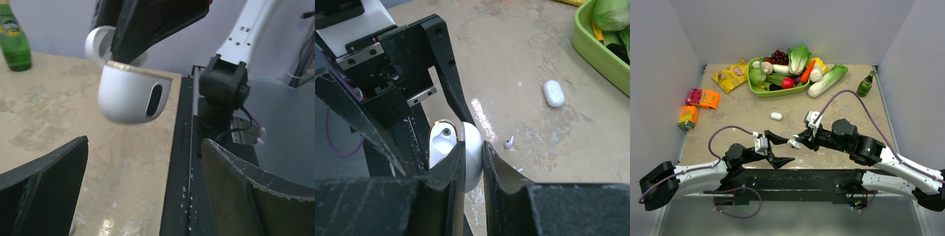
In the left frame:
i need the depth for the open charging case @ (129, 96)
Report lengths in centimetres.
10.9 cm
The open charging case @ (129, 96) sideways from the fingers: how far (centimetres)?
0.5 cm to the left
